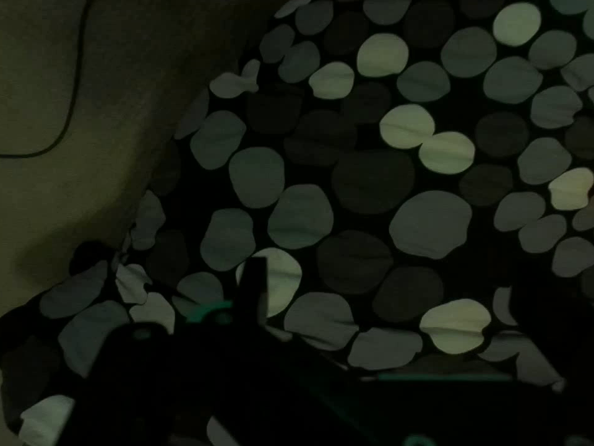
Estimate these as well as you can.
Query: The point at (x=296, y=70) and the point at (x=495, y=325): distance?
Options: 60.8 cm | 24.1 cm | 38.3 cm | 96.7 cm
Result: 38.3 cm
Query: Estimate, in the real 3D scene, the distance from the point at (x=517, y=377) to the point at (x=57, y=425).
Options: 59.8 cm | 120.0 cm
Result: 59.8 cm
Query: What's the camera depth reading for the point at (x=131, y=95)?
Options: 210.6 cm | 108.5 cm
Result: 108.5 cm
